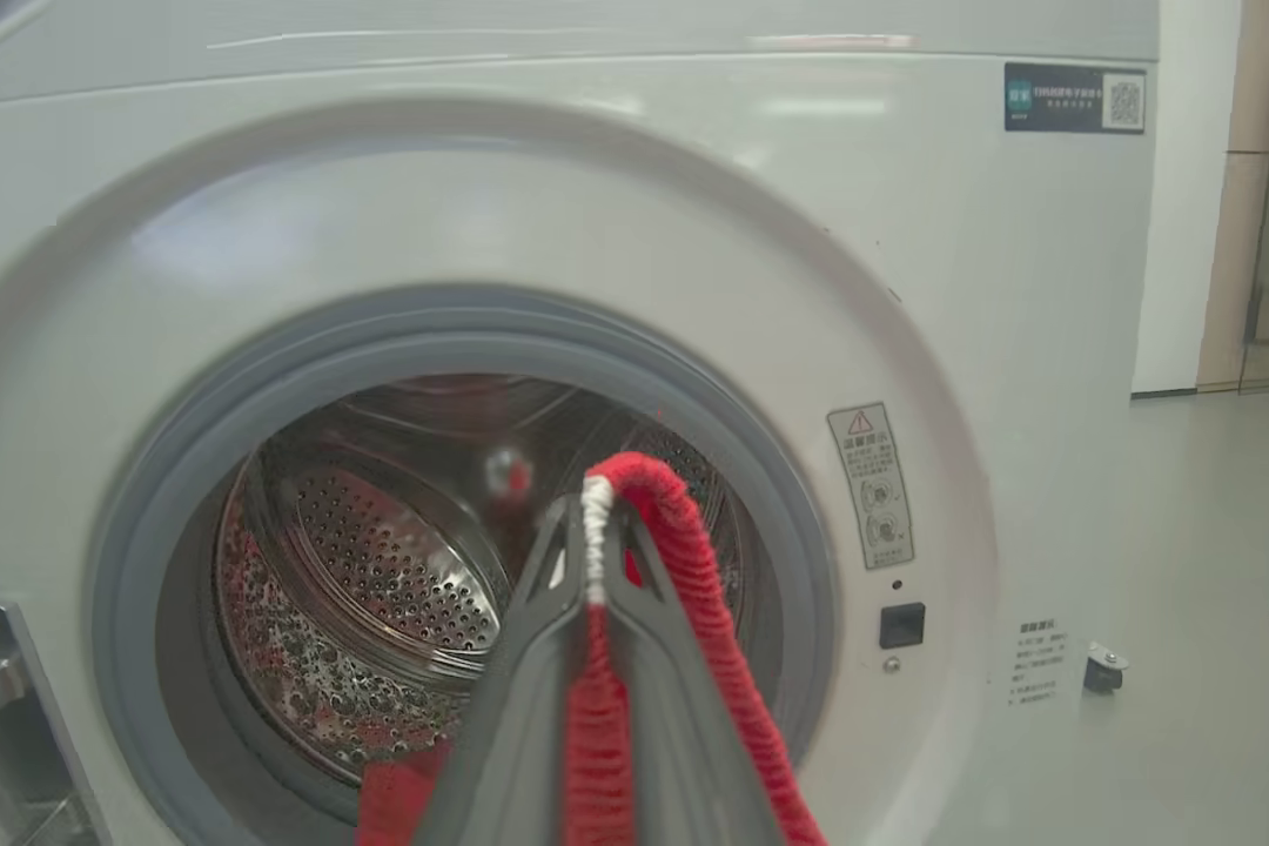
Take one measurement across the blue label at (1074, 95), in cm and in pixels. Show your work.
True size ~ 2.4 cm
Edges: (1073, 133), (1075, 66)
Size in pixels = sqrt((1075 - 1073)**2 + (133 - 66)**2) = 67 px
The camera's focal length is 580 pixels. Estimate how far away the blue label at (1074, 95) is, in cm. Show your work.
Depth = focal length * true size / size in pixels = 580 * 2.4 / 67 = 20.8 cm
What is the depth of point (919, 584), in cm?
25.9
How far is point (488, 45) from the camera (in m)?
0.177
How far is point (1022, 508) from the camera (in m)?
0.241
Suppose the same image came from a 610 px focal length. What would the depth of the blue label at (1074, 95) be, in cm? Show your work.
Depth = focal length * true size / size in pixels = 610 * 2.4 / 67 = 21.9 cm
